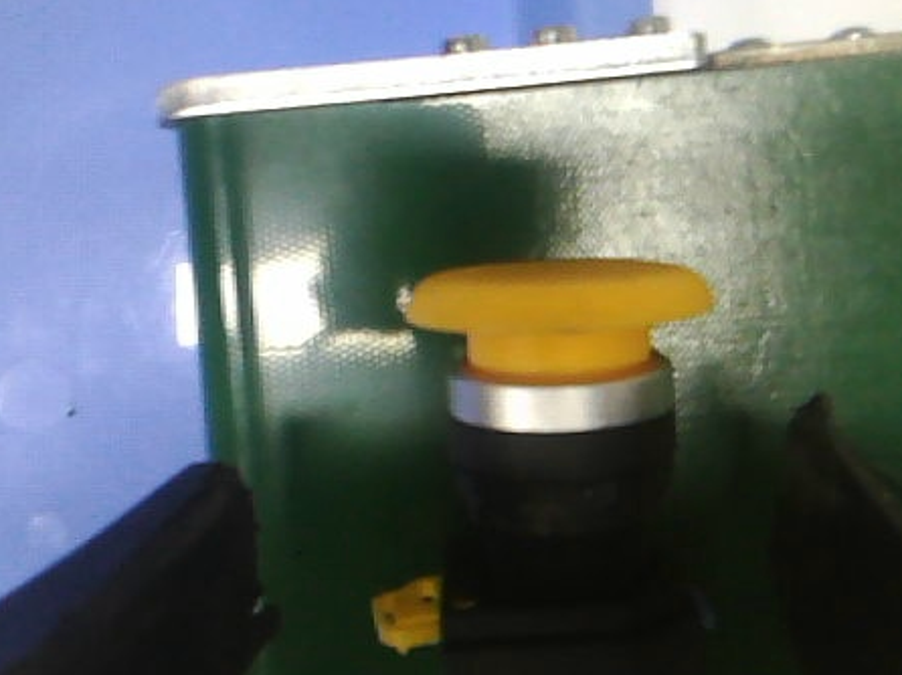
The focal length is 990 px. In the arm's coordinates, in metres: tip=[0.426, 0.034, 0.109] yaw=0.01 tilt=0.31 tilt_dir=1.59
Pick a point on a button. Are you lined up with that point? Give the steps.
Button: at (563, 461)
Where the gripper would land: (509, 580)
Offset right in the picture ≈ 0.005 m
Offset up in the picture ≈ 0.016 m
Picture right, in the arm's axes = (cos(yaw), sin(yaw)) = (cos(0.01), sin(0.01)) = (1.000, 0.010)
Picture up, in the arm's axes = (-sin(yaw), cos(yaw)) = (-0.010, 1.000)
Move = offset right × picture right + offset up × picture up = 0.005 × (1.000, 0.010) + 0.016 × (-0.010, 1.000) = (0.005, 0.016) m
Goal = tip + move = (0.426, 0.034) + (0.005, 0.016) = (0.431, 0.050) m
Length of the move = √(0.005² + 0.016²) = 0.017 m
Lined up (within 0.02 m)? 0.017 < 0.02, so yes
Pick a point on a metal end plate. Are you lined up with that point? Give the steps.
Metal end plate: at (433, 73)
Where the gripper would land: (509, 580)
Offset right in the picture ≈ -0.011 m
Offset up in the picture ≈ 0.061 m
Picture right, in the arm's axes = (cos(yaw), sin(yaw)) = (cos(0.01), sin(0.01)) = (1.000, 0.010)
Picture up, in the arm's axes = (-sin(yaw), cos(yaw)) = (-0.010, 1.000)
Move = offset right × picture right + offset up × picture up = -0.011 × (1.000, 0.010) + 0.061 × (-0.010, 1.000) = (-0.012, 0.061) m
Goal = tip + move = (0.426, 0.034) + (-0.012, 0.061) = (0.414, 0.095) m
Length of the move = √((-0.012)² + 0.061²) = 0.062 m
Lined up (within 0.02 m)? 0.062 ≥ 0.02, so no
